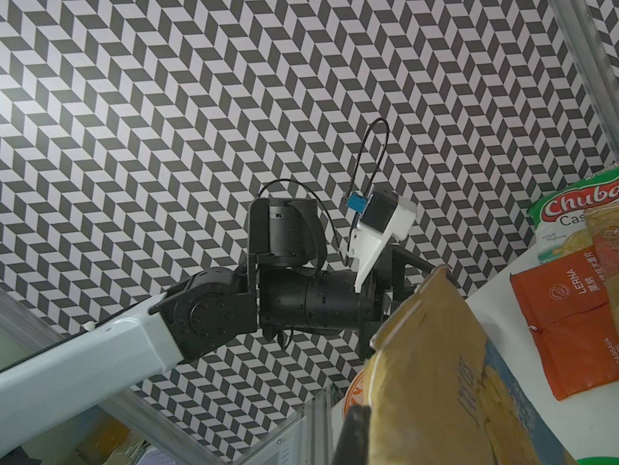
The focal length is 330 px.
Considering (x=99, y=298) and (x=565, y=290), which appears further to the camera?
(x=99, y=298)

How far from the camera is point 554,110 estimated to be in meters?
0.526

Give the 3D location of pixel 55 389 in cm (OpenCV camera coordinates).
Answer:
(-21.7, 12.7, 32.4)

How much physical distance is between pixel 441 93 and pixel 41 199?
0.651 m

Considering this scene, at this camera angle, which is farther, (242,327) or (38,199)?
(38,199)

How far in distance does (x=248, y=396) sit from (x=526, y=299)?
0.537 m

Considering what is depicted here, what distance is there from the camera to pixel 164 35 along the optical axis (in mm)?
492

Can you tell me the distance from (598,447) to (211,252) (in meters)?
0.564

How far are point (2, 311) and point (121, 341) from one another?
0.433 m

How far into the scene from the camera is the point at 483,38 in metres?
0.489

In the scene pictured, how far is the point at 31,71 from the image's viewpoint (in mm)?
515

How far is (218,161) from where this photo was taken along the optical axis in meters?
0.551

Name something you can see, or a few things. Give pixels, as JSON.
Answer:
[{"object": "tan chips bag", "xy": [433, 401]}]

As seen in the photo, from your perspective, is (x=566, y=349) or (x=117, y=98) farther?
(x=117, y=98)

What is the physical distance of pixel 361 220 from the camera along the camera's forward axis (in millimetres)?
295

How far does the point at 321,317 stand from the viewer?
0.321 meters

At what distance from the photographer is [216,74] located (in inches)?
19.97

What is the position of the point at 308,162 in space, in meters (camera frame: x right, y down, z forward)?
(0.003, -0.107, 0.552)
